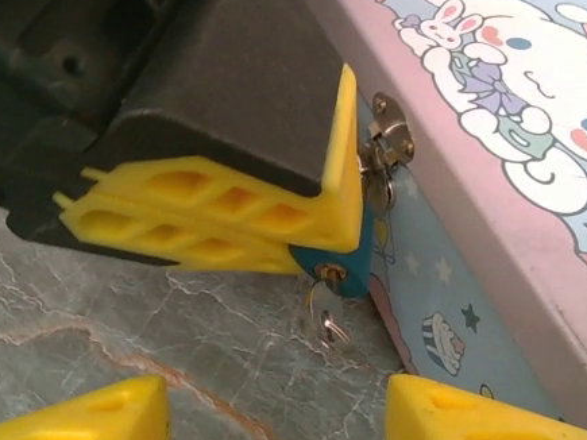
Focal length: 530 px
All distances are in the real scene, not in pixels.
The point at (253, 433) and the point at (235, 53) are 0.12 metres apart.
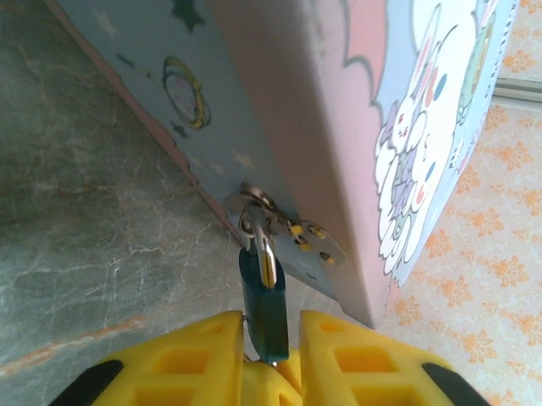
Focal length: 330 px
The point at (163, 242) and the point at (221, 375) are 0.08 metres apart.
